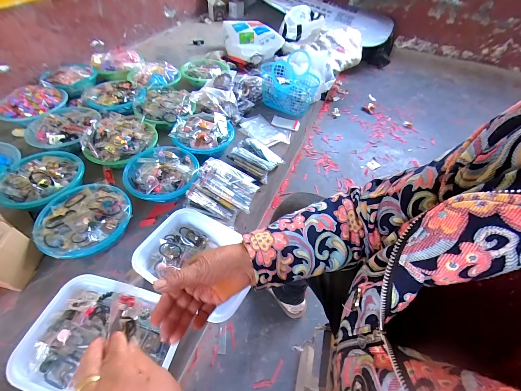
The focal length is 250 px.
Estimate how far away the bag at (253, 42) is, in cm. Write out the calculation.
Edges: (224, 42), (284, 42)
True span ≈ 37.0 cm
Apparent span = 284 - 224 = 60 px
Depth = focal length · true span / apparent span = 250 · 37.0 / 60 = 154.2 cm
